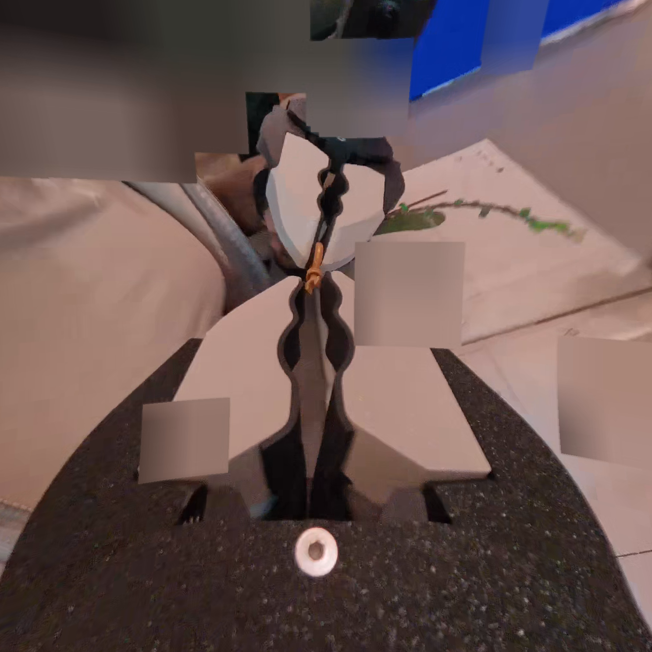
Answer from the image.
the spot at <311, 256> depth from viewpoint: 151 millimetres
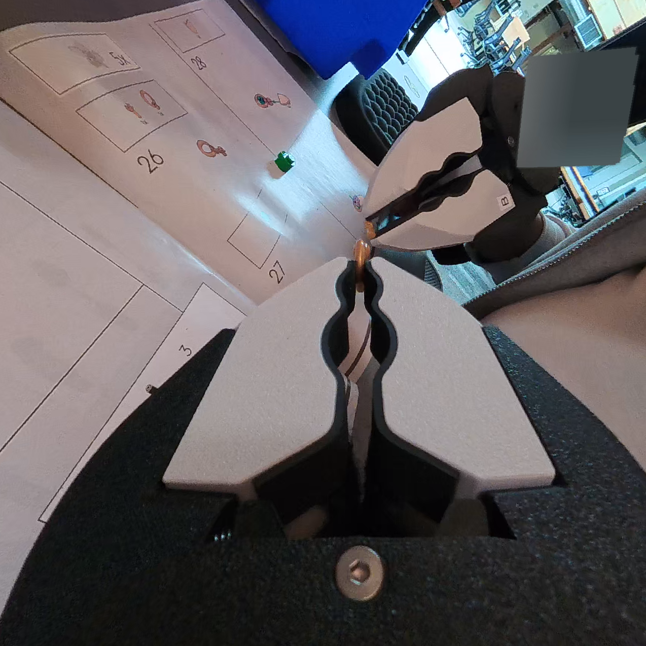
the spot at <93, 60> depth from viewpoint: 155 millimetres
